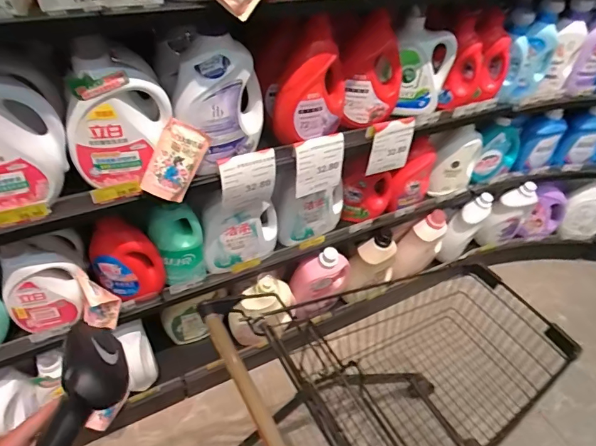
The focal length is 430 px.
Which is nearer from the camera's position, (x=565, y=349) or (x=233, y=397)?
(x=565, y=349)

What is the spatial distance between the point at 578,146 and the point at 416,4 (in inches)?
39.41

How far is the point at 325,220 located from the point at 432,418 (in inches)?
23.56

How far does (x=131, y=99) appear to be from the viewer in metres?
0.797

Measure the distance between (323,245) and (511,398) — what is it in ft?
2.134

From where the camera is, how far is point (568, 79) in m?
1.361

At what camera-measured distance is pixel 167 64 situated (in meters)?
0.863

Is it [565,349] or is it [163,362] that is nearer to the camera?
[565,349]

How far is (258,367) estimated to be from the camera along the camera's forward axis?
1.523 m

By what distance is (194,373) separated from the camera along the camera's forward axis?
135.1 centimetres

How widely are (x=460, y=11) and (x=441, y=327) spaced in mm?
852

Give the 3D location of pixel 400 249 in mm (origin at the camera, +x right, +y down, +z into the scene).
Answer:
(376, 98, 1571)

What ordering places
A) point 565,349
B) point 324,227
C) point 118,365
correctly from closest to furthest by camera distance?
point 118,365 → point 565,349 → point 324,227

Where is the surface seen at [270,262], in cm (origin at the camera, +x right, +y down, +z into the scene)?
(-8.1, 11.8, 126.9)

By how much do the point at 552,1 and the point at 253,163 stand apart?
3.164 feet

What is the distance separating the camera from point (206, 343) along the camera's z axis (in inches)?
57.05

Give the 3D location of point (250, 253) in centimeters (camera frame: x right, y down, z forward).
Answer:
(-13.3, 8.5, 120.1)

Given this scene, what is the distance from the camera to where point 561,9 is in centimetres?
120.8

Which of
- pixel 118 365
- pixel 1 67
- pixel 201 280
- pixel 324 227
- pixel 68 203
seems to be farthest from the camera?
pixel 324 227

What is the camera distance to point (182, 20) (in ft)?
2.495

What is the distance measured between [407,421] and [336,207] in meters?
0.622

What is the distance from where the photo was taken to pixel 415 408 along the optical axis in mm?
1102

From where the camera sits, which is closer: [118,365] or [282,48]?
[118,365]
